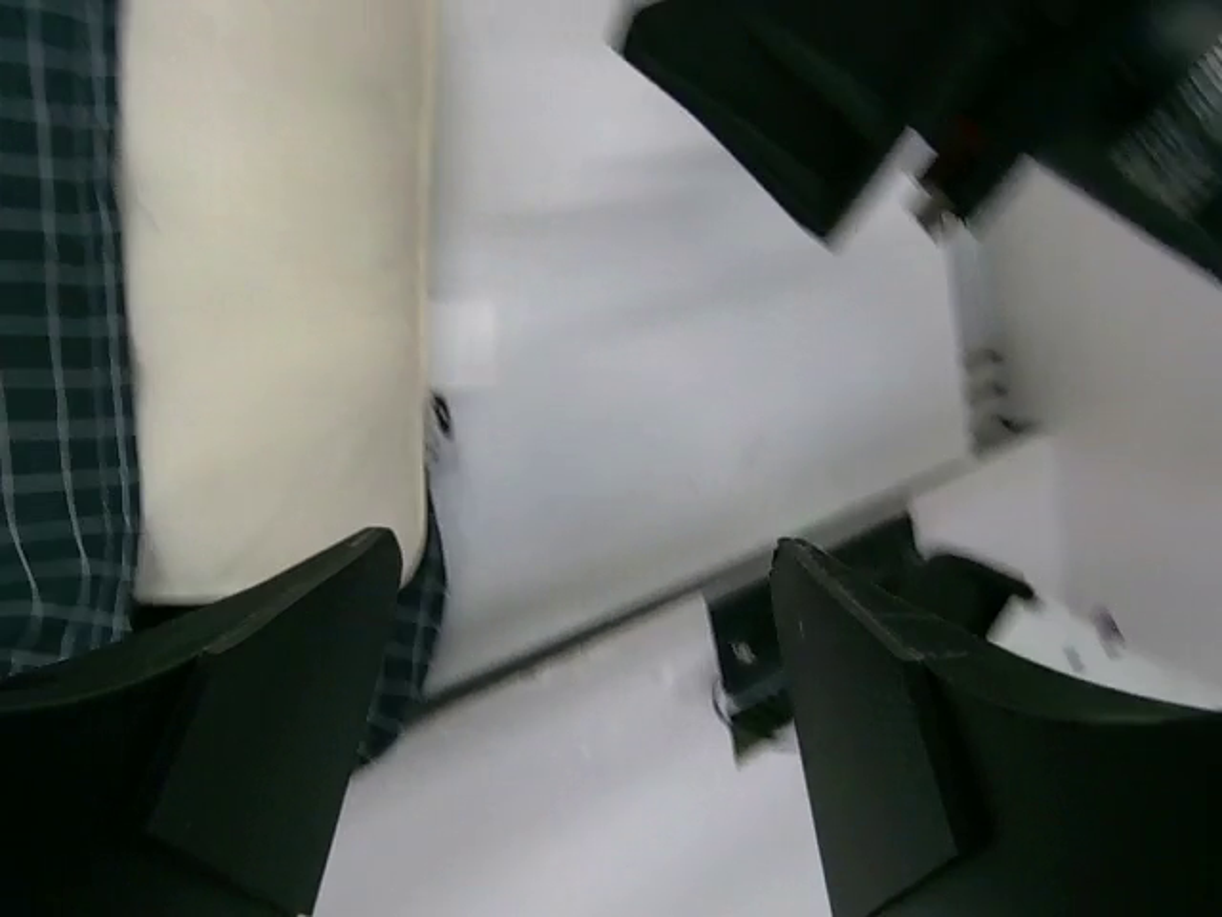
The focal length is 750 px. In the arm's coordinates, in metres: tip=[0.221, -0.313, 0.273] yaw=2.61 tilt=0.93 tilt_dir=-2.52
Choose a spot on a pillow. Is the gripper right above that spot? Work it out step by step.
Pillow: pixel (268, 289)
Spot straight below the gripper: (378, 479)
Gap right in the picture ≈ -0.043 m
Gap up in the picture ≈ 0.073 m
Picture right, in the arm's axes = (cos(yaw), sin(yaw)) = (cos(2.61), sin(2.61)) = (-0.862, 0.507)
Picture up, in the arm's axes = (-sin(yaw), cos(yaw)) = (-0.507, -0.862)
Move = gap right × picture right + gap up × picture up = -0.043 × (-0.862, 0.507) + 0.073 × (-0.507, -0.862) = (0.000, -0.085) m
Target = tip + move = (0.221, -0.313) + (0.000, -0.085) = (0.221, -0.398) m
Distance to move = √(0.000² + (-0.085)²) = 0.085 m
Lined up (within 0.02 m)? 0.085 ≥ 0.02, so no
